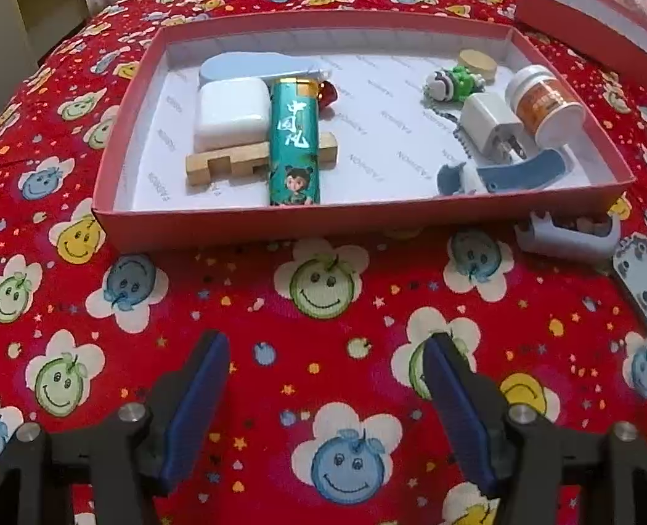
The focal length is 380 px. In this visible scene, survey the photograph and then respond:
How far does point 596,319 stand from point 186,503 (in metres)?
0.20

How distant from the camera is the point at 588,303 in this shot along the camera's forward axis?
0.16 metres

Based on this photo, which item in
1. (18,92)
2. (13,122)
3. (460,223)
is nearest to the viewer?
(460,223)

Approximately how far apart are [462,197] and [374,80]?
129 mm

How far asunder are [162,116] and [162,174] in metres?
0.05

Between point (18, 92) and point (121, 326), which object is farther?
point (18, 92)

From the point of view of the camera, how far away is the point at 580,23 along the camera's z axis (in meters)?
0.30

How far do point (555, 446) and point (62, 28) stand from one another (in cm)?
219.6

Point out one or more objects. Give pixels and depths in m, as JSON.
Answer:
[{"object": "green lighter", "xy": [295, 143], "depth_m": 0.166}, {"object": "red tray", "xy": [340, 220], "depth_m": 0.151}, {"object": "white charger", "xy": [488, 122], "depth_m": 0.182}, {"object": "white case", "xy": [232, 114], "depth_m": 0.176}, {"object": "orange-labelled jar", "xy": [546, 106], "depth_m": 0.178}]

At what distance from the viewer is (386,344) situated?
0.481 feet

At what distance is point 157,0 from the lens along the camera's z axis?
1.241ft

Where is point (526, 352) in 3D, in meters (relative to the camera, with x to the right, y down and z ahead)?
(0.088, 0.040, 0.145)

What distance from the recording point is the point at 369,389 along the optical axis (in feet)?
0.45

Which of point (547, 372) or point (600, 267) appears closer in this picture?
point (547, 372)

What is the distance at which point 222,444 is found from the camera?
125mm

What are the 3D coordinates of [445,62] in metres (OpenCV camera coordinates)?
(0.094, -0.153, 0.250)

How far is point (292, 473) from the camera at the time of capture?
12.1 centimetres

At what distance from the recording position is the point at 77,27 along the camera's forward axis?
1.42m
